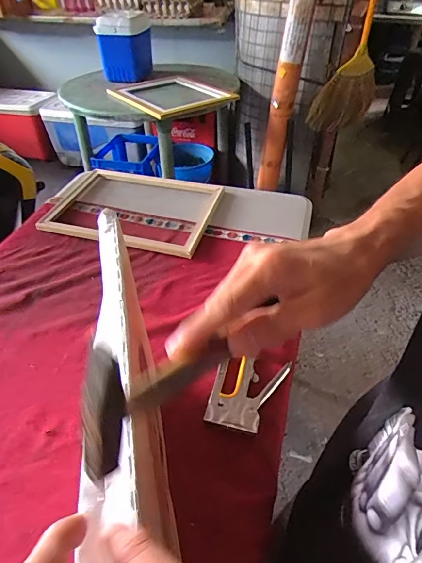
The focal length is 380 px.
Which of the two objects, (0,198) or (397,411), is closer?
(397,411)

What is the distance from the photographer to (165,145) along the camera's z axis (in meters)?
1.847

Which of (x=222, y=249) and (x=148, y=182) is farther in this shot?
(x=148, y=182)

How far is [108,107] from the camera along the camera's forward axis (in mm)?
1619

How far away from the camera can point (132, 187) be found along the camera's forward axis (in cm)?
111.3

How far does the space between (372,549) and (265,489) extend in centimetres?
28.4

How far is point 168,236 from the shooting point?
3.011 feet

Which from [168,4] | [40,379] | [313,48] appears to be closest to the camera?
[40,379]

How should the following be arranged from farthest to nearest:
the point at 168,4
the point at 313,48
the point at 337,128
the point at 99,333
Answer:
1. the point at 168,4
2. the point at 337,128
3. the point at 313,48
4. the point at 99,333

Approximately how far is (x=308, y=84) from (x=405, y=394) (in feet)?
5.927

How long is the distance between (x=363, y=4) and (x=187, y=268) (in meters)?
1.457

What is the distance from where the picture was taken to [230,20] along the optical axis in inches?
87.80

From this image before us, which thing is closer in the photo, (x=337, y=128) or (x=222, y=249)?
(x=222, y=249)

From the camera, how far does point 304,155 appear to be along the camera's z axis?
79.90 inches

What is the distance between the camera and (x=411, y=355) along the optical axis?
0.268m

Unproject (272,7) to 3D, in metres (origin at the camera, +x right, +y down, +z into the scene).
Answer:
(0.268, -1.196, 1.647)

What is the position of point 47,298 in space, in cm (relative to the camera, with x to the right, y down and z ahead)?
(-32.9, 3.4, 76.0)

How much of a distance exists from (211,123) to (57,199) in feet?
4.936

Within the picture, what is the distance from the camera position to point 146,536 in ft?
0.595

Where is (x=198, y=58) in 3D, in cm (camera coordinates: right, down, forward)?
(-7.9, -136.8, 231.8)

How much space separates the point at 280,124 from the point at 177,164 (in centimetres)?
58.0

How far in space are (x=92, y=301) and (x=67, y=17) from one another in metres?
2.400

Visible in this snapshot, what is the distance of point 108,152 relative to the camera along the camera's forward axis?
7.025 feet
